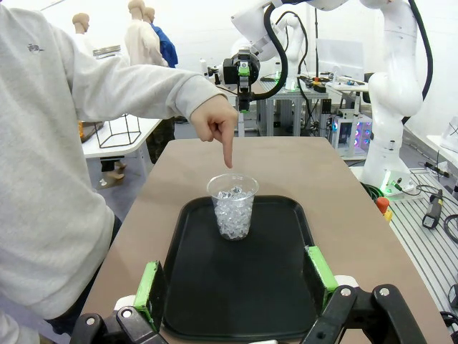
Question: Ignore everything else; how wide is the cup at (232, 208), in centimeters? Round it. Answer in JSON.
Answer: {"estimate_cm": 7}

